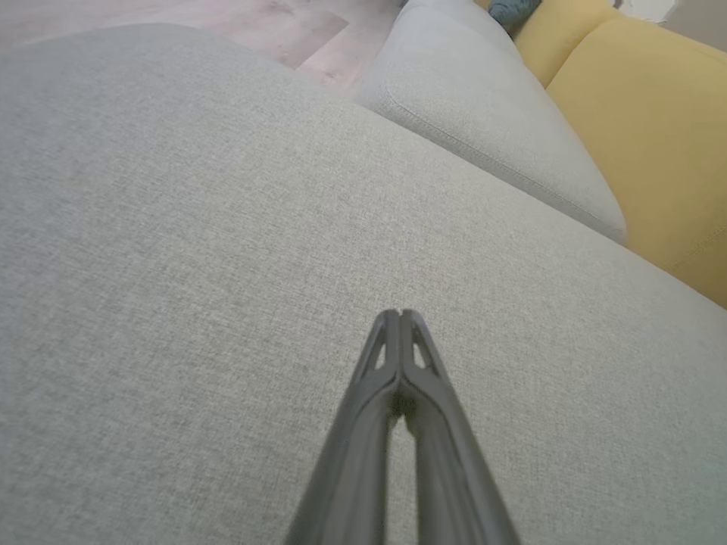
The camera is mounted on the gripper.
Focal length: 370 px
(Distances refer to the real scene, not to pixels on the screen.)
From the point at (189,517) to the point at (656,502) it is 246 mm.
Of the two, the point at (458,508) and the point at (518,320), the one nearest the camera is the point at (458,508).
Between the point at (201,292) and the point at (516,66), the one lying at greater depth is the point at (516,66).
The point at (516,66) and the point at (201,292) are 1381 mm apart.
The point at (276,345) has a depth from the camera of 173 mm.
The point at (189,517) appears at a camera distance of 127 mm.
